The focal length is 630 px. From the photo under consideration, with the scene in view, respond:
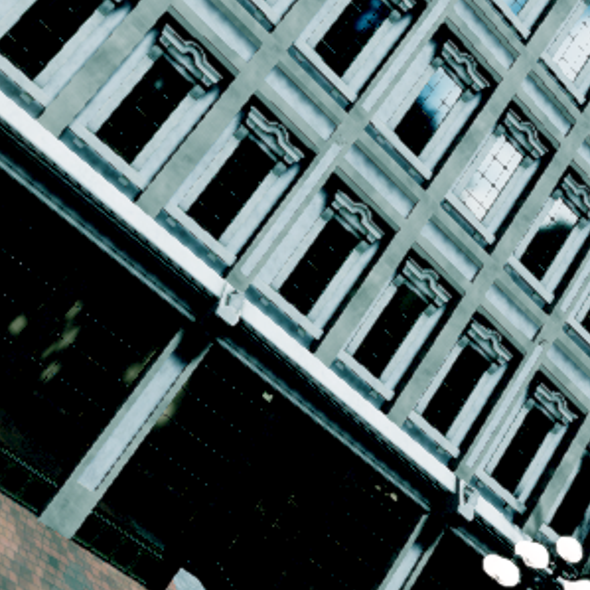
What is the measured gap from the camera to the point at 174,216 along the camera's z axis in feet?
26.8

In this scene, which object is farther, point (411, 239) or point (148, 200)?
point (411, 239)

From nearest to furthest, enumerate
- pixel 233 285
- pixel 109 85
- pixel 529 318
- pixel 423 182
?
pixel 109 85 < pixel 233 285 < pixel 423 182 < pixel 529 318

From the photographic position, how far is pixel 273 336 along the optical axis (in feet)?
29.2

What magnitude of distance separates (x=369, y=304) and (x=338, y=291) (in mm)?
492

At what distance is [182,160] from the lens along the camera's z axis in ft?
26.2

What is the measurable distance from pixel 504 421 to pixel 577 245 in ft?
10.7

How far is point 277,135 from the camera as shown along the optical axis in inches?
342

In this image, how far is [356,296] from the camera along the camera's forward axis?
31.5 feet

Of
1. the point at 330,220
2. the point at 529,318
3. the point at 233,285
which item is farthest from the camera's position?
the point at 529,318

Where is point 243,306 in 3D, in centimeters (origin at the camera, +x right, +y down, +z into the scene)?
(-72, 12, 864)

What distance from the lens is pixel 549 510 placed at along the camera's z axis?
476 inches

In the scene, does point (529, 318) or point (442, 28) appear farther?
point (529, 318)

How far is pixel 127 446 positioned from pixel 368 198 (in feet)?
15.8

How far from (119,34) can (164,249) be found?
2.79m

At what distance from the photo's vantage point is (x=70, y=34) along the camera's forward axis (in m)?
7.17

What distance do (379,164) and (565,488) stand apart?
6.70 meters

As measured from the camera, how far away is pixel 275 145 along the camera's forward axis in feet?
28.6

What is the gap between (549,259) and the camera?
38.0ft

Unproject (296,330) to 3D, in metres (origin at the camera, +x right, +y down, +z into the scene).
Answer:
(-0.02, 0.45, 9.43)

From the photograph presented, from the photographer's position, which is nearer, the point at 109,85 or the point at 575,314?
the point at 109,85

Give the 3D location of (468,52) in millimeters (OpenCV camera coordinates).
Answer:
(2692, -3841, 9986)

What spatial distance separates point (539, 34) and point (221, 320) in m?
7.05
